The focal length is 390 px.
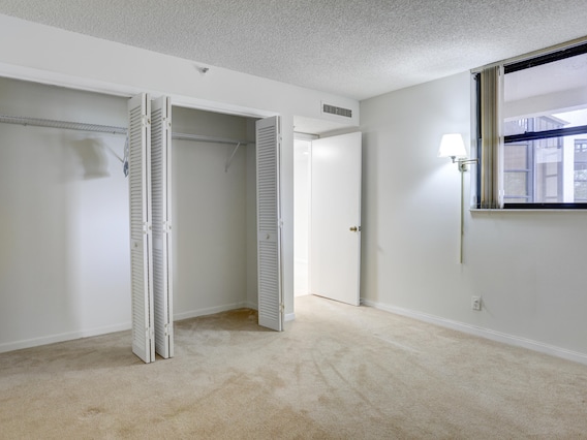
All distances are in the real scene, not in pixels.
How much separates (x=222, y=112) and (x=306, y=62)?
935mm

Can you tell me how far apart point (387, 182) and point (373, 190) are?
0.75 feet

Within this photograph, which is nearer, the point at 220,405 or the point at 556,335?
the point at 220,405

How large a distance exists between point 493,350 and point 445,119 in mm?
2276

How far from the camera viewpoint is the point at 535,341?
3.40m

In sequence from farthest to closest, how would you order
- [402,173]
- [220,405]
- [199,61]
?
1. [402,173]
2. [199,61]
3. [220,405]

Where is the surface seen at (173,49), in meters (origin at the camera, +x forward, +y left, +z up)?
(3.35, 1.02, 1.45)

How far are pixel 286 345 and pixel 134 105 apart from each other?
241cm

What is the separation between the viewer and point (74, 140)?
373 cm

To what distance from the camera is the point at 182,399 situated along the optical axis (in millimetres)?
2572

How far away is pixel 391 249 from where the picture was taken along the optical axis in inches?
183

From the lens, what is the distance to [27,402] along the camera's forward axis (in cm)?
254

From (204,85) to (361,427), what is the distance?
122 inches

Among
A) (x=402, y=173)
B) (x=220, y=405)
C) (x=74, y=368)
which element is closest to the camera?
(x=220, y=405)

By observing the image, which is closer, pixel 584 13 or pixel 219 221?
pixel 584 13

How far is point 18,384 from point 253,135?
11.2 ft

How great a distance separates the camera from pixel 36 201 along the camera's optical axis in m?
3.56

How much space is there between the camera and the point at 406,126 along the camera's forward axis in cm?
445

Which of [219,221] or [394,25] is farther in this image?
[219,221]

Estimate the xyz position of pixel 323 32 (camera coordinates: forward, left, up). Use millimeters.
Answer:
(3028, -234, 1439)

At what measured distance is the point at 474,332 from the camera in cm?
382

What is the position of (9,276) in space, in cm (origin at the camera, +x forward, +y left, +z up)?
(344, 246, -49)

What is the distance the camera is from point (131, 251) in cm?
335
